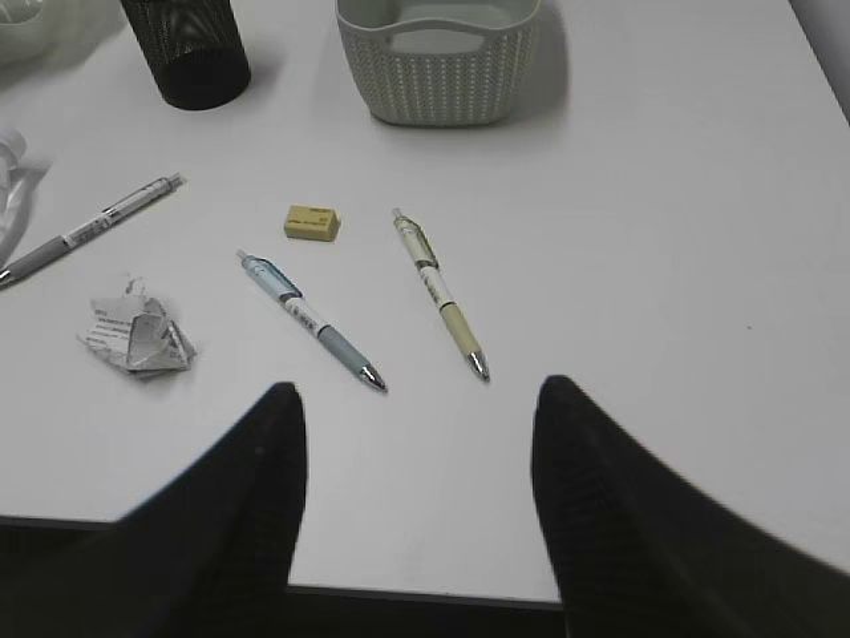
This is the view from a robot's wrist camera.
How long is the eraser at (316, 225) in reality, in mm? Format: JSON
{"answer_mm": 36}
